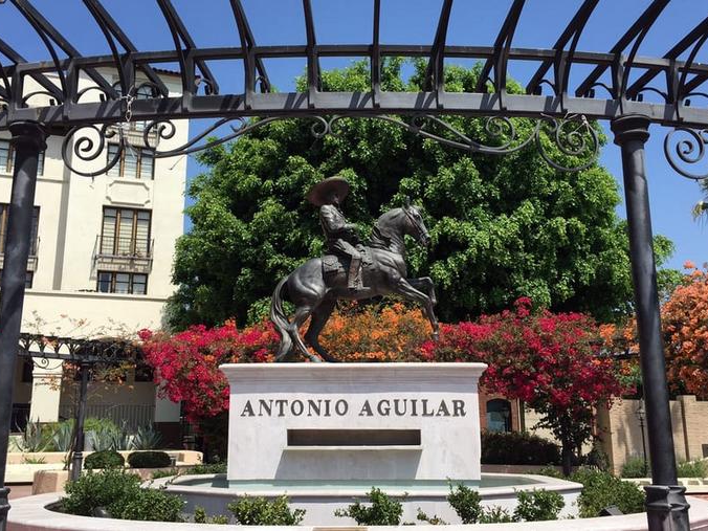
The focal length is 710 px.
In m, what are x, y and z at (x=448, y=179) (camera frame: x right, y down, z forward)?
(3.07, -2.78, 22.93)

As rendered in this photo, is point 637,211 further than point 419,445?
No

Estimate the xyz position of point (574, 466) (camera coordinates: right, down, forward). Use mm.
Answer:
(6951, 6339, 22328)

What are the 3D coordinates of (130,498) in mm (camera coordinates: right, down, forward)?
(-2435, 2532, 7702)

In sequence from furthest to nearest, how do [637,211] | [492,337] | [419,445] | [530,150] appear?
1. [530,150]
2. [492,337]
3. [419,445]
4. [637,211]

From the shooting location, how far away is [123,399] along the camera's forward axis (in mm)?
31774

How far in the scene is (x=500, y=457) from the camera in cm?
2348

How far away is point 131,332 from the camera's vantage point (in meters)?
30.2

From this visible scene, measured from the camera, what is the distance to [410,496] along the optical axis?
7.99 metres

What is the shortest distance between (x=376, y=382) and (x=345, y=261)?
2.03 m

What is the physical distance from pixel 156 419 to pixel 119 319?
4.67 meters

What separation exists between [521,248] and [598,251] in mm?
3837

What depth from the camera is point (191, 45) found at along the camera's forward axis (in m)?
6.68

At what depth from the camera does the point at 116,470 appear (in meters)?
8.91

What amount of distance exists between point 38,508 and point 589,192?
842 inches

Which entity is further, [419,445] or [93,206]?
[93,206]

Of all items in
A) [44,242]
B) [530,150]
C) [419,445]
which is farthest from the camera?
[44,242]

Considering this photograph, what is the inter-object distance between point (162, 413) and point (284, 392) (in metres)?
23.8

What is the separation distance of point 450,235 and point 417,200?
63.4 inches

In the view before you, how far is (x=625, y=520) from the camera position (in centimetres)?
652

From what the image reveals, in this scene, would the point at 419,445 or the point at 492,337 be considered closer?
the point at 419,445

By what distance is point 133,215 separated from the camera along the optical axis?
114 feet

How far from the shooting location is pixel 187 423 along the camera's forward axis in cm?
3127
